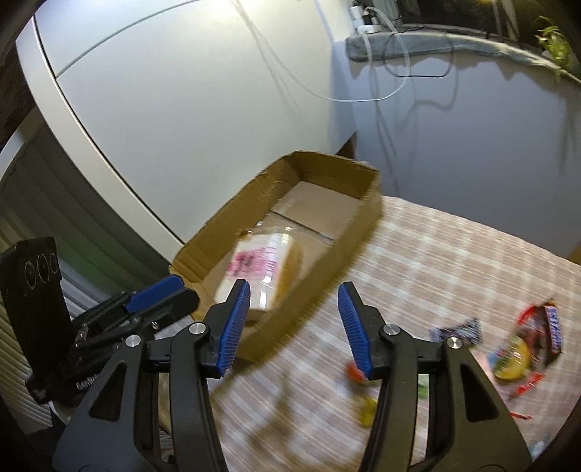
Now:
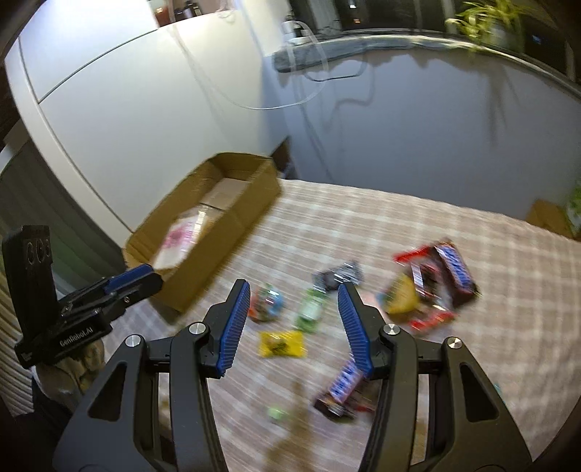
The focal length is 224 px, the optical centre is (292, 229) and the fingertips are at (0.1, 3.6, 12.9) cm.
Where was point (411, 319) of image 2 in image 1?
[517, 385]
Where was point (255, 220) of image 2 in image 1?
[354, 249]
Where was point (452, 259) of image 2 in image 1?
[553, 320]
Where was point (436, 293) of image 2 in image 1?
[537, 357]
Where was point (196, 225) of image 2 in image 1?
[281, 251]
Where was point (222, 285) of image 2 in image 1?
[312, 333]
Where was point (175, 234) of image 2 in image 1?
[245, 256]
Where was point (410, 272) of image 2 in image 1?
[525, 335]
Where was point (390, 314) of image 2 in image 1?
[500, 378]
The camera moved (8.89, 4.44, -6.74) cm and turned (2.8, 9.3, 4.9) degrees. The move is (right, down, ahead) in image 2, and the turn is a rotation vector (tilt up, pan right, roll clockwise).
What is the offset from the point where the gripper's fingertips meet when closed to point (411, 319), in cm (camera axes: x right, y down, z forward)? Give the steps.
Same point in image 1: (517, 385)
Lens distortion: too large to triangulate
Estimated depth ≈ 17.1 cm
Right of the camera ≈ 10.9 cm
Down from the camera ≈ 8.3 cm
Offset = (right, down, depth) − fingertips = (10.9, 8.3, 17.1) − (0.1, 3.6, 12.9) = (10.8, 4.7, 4.2) cm
Between the fingers? no
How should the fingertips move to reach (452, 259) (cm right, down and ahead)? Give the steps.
Same point in image 1: (553, 320)
Lens distortion: too large to triangulate
Estimated depth ≈ 18.8 cm
Right of the camera ≈ 16.7 cm
Down from the camera ≈ 3.2 cm
Offset = (right, down, depth) − fingertips = (16.7, 3.2, 18.8) − (0.1, 3.6, 12.9) = (16.6, -0.4, 5.9) cm
Between the fingers? no
